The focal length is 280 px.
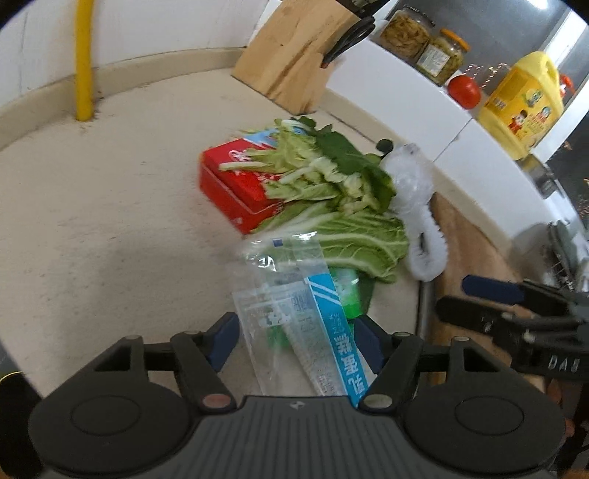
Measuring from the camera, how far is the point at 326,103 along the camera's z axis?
475 mm

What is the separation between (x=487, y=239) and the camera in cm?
43.4

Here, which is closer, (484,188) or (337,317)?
(337,317)

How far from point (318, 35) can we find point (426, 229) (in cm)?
31.5

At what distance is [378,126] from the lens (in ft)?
1.542

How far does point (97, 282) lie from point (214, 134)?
213 mm

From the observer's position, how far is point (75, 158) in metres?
0.177

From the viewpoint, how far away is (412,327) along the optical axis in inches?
9.65

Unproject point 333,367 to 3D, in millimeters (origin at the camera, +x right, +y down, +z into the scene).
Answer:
(23, 72, 162)

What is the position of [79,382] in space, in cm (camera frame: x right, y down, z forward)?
(-6.5, 3.8, 5.5)

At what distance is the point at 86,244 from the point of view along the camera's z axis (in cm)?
14.9

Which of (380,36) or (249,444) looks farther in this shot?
(380,36)

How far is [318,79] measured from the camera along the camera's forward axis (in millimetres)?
381

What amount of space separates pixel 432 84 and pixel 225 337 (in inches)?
20.64

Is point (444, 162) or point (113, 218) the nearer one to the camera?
point (113, 218)

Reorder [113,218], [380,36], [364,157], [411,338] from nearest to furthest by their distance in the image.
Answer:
1. [411,338]
2. [113,218]
3. [364,157]
4. [380,36]

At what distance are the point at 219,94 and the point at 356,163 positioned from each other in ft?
0.852

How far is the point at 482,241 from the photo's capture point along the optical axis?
409 mm

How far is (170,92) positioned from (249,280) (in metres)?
0.298

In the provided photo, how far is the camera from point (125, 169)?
198mm

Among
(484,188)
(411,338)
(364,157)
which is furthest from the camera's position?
(484,188)

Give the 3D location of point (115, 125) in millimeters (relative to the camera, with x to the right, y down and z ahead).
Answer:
(-194, -137, 221)

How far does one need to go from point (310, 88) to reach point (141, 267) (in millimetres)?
372
